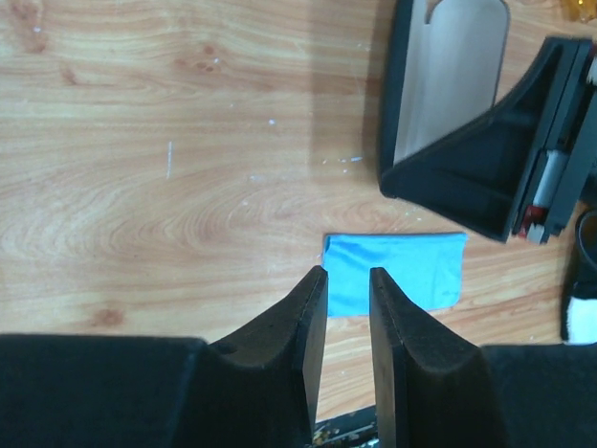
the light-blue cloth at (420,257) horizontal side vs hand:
right
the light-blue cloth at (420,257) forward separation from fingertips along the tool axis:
0.125 metres
